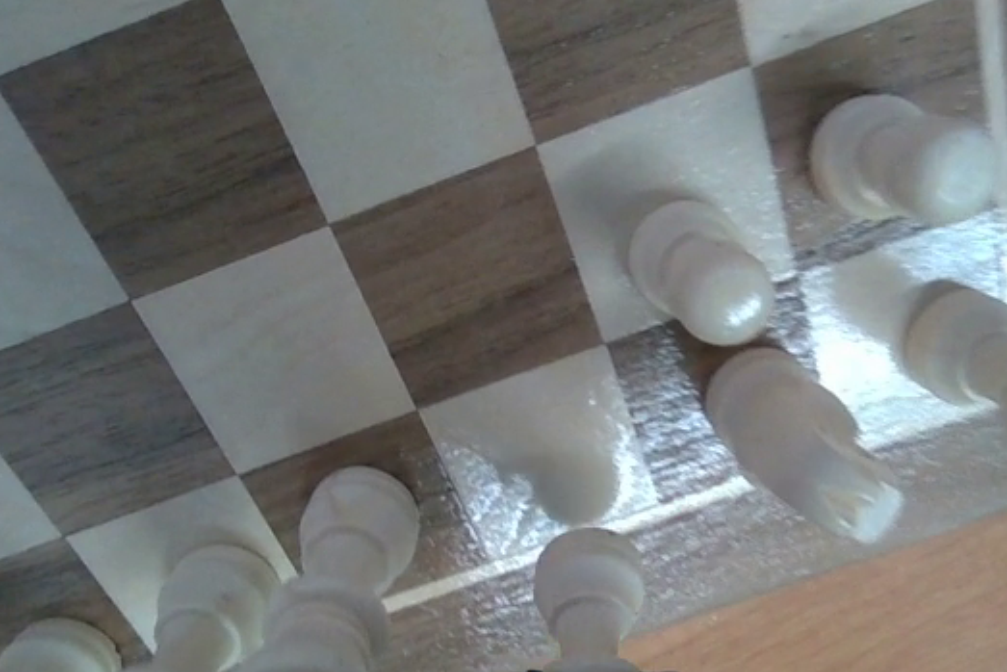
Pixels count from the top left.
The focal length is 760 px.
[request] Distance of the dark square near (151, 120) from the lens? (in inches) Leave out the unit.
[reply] 3.8
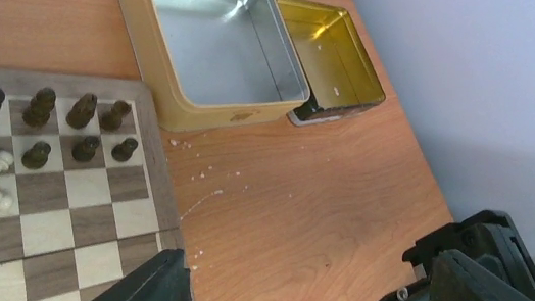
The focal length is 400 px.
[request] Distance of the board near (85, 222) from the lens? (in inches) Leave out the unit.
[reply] 11.7
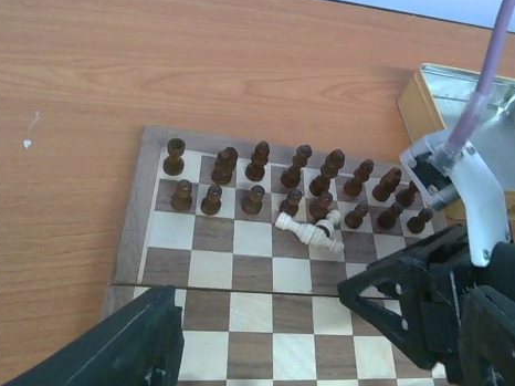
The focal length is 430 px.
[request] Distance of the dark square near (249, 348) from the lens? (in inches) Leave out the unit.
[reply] 11.4
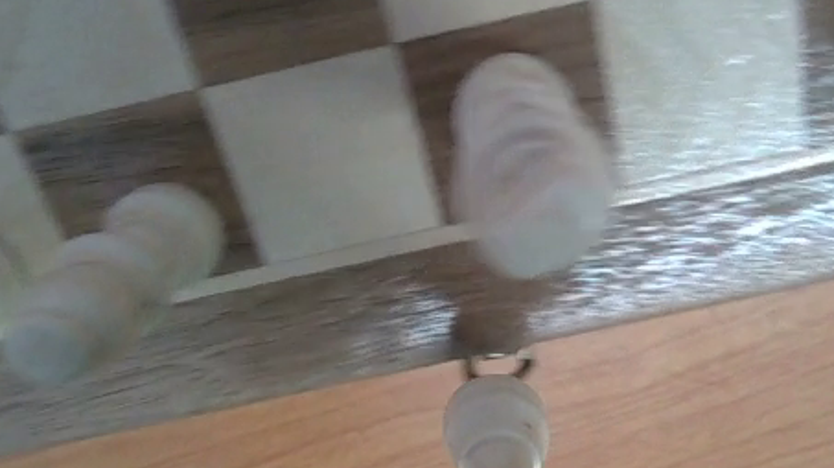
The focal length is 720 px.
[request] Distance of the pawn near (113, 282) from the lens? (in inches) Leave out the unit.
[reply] 3.5
